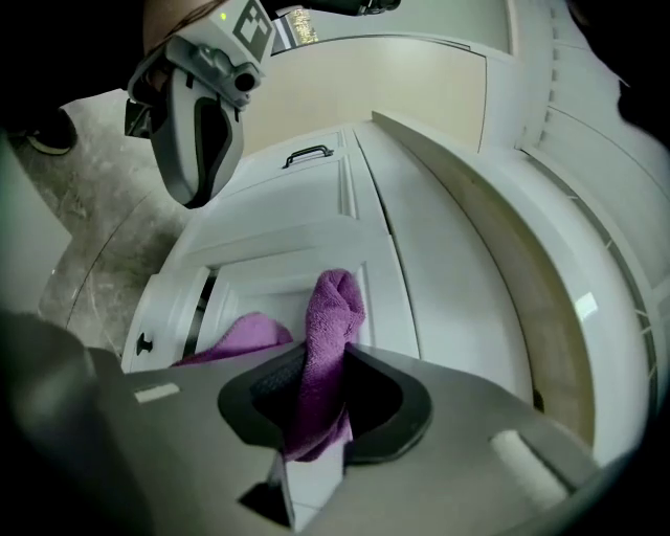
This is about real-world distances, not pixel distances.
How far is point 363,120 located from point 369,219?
0.654 m

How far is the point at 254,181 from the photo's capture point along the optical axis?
1.172ft

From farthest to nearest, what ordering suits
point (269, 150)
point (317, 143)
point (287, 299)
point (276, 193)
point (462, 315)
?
point (269, 150), point (317, 143), point (276, 193), point (287, 299), point (462, 315)

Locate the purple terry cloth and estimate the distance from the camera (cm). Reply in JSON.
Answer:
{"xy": [333, 310], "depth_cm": 10.5}

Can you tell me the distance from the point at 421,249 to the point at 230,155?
19.1 centimetres

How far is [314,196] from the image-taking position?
235 millimetres

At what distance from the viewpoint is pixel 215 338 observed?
134mm

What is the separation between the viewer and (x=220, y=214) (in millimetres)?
304

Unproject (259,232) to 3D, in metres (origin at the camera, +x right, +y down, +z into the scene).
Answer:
(-0.109, -0.048, 0.217)

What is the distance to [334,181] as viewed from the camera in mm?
247

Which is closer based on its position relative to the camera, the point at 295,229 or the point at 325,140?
the point at 295,229

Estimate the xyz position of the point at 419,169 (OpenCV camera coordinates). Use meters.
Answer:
(0.139, -0.156, 0.214)

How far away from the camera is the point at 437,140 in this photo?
174 millimetres

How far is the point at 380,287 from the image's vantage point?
128mm

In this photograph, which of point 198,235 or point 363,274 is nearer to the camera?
point 363,274

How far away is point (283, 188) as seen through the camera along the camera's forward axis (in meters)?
0.280

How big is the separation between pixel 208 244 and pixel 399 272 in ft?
1.015

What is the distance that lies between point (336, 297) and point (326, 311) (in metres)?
0.012
